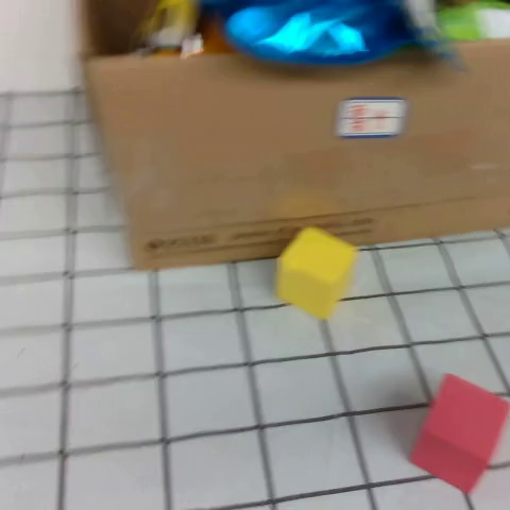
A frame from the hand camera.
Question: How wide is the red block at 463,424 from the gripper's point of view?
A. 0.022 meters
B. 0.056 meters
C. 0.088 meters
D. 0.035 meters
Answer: D.

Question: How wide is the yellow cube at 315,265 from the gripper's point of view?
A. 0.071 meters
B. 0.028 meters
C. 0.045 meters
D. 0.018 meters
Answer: C.

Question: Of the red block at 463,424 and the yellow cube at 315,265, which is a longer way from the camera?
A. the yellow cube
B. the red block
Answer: A.

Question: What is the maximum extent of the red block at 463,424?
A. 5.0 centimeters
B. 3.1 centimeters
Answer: A.

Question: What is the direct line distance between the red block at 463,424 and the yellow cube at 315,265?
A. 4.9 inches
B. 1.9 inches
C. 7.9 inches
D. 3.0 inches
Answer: A.

